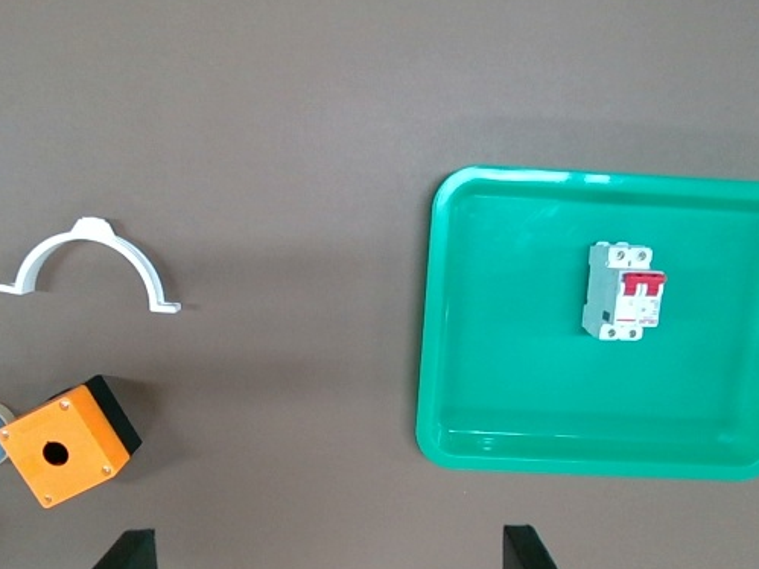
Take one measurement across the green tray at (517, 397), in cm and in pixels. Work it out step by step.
Real span ~ 26.5 cm
Edges: (613, 475), (631, 175)
Apparent span = sqrt((631 - 613)**2 + (475 - 175)**2) = 301 px
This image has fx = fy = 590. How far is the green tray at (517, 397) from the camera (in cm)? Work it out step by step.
Depth = focal length * real span / apparent span = 590 * 26.5 / 301 = 51.9 cm
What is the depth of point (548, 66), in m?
0.479
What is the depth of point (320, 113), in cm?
48.5
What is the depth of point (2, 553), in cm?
57.1
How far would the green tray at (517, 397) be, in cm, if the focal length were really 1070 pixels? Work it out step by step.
Depth = focal length * real span / apparent span = 1070 * 26.5 / 301 = 94.2 cm
